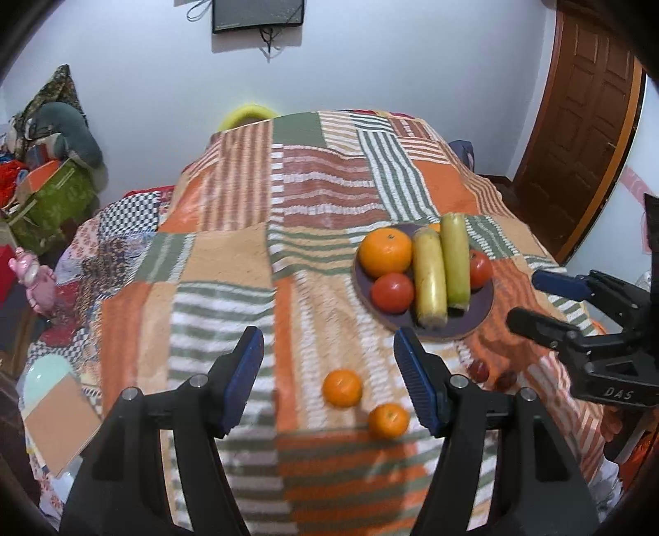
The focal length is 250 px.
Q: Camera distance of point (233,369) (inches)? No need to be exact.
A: 3 inches
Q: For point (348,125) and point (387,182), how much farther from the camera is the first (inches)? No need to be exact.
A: 3 inches
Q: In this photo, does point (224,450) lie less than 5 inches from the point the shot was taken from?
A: no
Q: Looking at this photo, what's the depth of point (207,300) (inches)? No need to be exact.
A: 10 inches
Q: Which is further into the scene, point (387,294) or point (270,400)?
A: point (387,294)
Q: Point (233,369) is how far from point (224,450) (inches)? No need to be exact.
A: 6 inches
